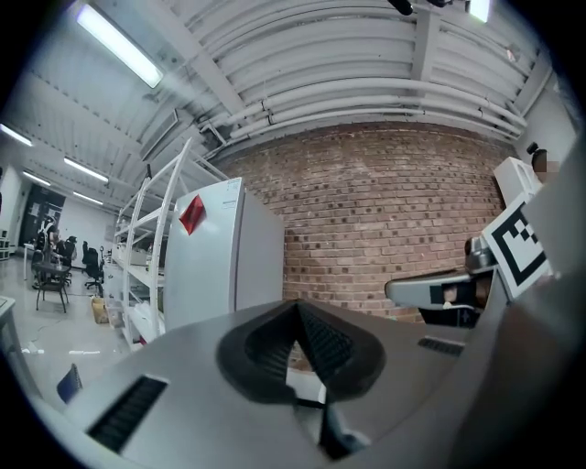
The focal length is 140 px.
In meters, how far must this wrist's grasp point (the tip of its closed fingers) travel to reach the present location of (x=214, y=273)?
0.471

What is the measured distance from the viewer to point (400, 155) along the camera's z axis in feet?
2.981

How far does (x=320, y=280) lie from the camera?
0.912 metres

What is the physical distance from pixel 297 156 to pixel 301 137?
0.862ft

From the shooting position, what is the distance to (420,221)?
774 millimetres

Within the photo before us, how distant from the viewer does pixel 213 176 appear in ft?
3.355

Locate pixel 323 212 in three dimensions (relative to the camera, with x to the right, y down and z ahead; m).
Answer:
(0.226, -0.161, 1.014)

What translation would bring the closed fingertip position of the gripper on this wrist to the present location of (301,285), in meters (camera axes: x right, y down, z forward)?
(0.050, 0.309, 0.836)

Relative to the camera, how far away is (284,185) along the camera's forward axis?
1181mm

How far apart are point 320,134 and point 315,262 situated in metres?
1.239

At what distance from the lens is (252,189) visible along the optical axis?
1.291 metres

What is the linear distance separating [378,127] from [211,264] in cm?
171.9

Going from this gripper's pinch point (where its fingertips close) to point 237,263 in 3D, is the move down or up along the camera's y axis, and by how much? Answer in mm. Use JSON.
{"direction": "down", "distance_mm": 58}

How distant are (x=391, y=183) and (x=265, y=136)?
144.3 centimetres

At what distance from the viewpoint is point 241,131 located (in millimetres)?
1203

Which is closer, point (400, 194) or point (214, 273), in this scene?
point (214, 273)

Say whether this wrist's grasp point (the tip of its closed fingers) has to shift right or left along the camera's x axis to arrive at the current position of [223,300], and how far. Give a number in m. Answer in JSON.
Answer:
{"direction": "left", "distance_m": 0.252}

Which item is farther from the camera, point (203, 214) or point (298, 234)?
point (298, 234)

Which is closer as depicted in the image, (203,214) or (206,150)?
(203,214)

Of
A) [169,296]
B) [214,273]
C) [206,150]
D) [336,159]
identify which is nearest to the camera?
[214,273]

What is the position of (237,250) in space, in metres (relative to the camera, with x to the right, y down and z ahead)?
(-0.216, 0.062, 0.510)

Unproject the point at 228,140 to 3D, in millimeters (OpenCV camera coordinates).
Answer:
(-755, -1091, 1338)

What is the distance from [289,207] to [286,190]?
166mm

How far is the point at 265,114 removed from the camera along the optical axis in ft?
3.650

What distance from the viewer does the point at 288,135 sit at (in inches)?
52.27

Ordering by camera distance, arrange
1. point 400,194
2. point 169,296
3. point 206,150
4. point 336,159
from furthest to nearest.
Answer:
point 206,150
point 336,159
point 400,194
point 169,296

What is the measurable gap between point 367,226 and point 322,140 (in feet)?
3.050
